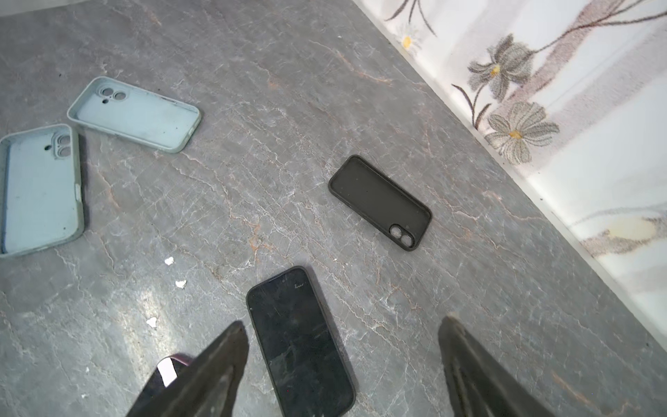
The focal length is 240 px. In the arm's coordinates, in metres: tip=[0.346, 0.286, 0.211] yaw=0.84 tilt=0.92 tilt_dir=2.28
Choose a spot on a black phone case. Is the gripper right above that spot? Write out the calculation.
Black phone case: pixel (362, 187)
Where the gripper would land: (310, 325)
Gap right in the image ≈ 0.070 m
Gap up in the image ≈ 0.173 m
Image right, in the arm's axes = (cos(yaw), sin(yaw)) = (cos(0.84), sin(0.84)) = (0.667, 0.745)
Image up, in the arm's axes = (-sin(yaw), cos(yaw)) = (-0.745, 0.667)
Move = gap right × image right + gap up × image up = 0.070 × (0.667, 0.745) + 0.173 × (-0.745, 0.667) = (-0.082, 0.168) m
Target = tip + move = (0.346, 0.286) + (-0.082, 0.168) = (0.264, 0.454) m
Distance to move = √((-0.082)² + 0.168²) = 0.187 m
Lined up (within 0.02 m)? 0.187 ≥ 0.02, so no
